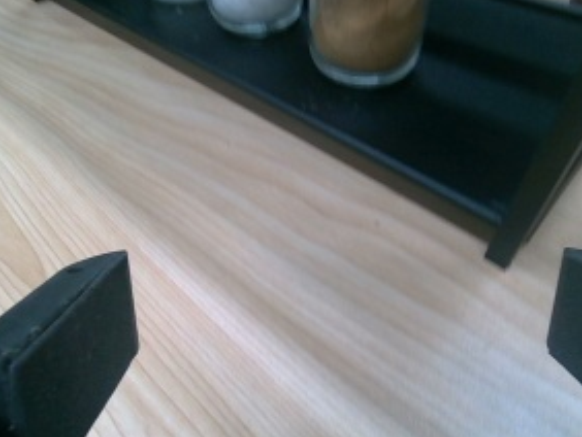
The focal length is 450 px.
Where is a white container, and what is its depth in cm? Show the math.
Location: (252, 11)
Endpoints: (213, 12), (300, 12)
Size in pixels = 300 - 213 = 87 px
True size ≈ 5.2 cm
Distance = focal length × true size / size in pixels = 450 × 5.2 / 87 = 26.9 cm
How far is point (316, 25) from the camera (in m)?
0.226
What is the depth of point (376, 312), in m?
0.173
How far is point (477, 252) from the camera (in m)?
0.189
